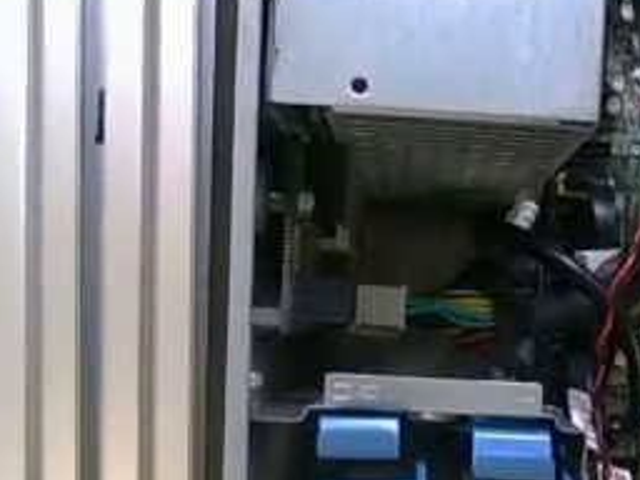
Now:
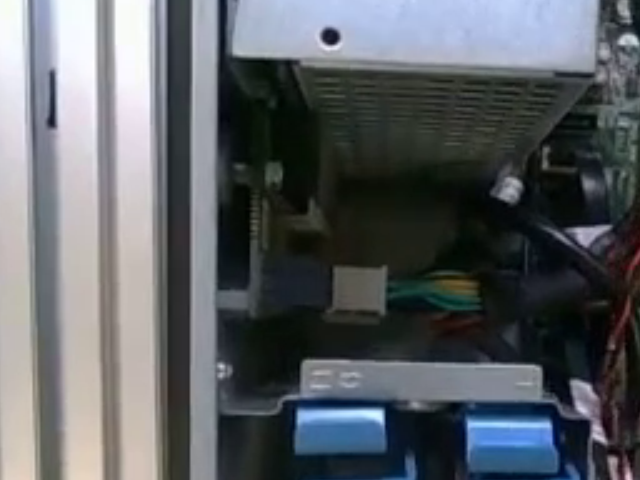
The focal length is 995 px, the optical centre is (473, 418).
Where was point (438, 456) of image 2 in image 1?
[449, 462]
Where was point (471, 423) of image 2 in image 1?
[477, 434]
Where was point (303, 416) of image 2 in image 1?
[326, 424]
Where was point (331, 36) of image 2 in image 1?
[359, 85]
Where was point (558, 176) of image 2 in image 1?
[572, 200]
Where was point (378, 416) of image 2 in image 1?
[393, 425]
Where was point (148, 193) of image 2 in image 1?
[187, 207]
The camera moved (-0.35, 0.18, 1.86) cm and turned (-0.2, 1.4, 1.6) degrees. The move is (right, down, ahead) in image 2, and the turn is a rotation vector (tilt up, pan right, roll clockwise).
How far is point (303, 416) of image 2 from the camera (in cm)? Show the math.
Same point in image 1: (326, 424)
Lens distortion: small
With the camera's turn undone = (326, 424) rotated by (0.2, -1.4, -1.6) degrees = (301, 425)
Disparity in y = 425 − 416 = 9 px, too small to triangulate
Depth by eye ≈ 17.6 cm
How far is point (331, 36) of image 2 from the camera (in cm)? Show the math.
Same point in image 1: (359, 85)
Lens distortion: small
With the camera's turn undone = (359, 85) rotated by (0.2, -1.4, -1.6) degrees = (325, 84)
Disparity in y = 84 − 36 = 48 px
Pixels from centre = 84 − 418 = -334 px
Depth = (focal length × move down − pixels from centre × move ahead) ÷ disparity = (995 × 0.18 − (-334) × 1.86) ÷ 48 = (179.1 − (-621.24)) ÷ 48 = 800.34 ÷ 48 = 16.7 cm
